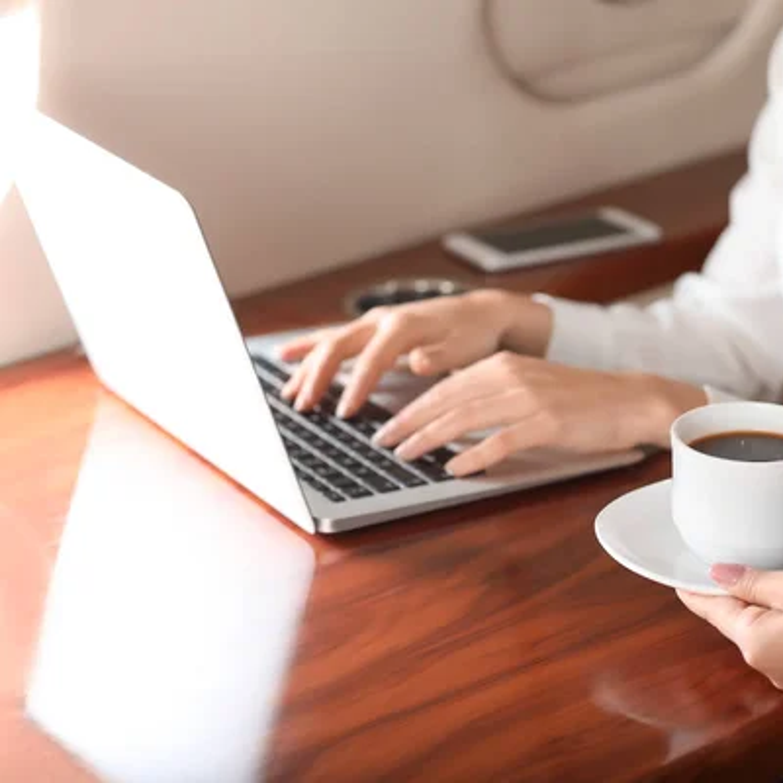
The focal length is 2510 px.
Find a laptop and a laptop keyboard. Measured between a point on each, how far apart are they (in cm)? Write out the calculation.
Laptop: pixel (212, 363), depth ≈ 139.2 cm
Laptop keyboard: pixel (343, 445), depth ≈ 150.0 cm
Gap across the image ≈ 7.8 cm
Depth gap = 150.0 − 139.2 = 10.8 cm
Total distance = √(gap across the image² + depth gap²) = √(7.8² + 10.8²) = 13.3 cm
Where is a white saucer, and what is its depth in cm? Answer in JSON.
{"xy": [686, 570], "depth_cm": 132.3}
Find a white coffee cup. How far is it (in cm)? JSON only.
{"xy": [750, 488], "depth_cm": 128.0}
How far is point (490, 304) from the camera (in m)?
1.64
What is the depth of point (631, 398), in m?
1.52
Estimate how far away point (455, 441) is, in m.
1.51
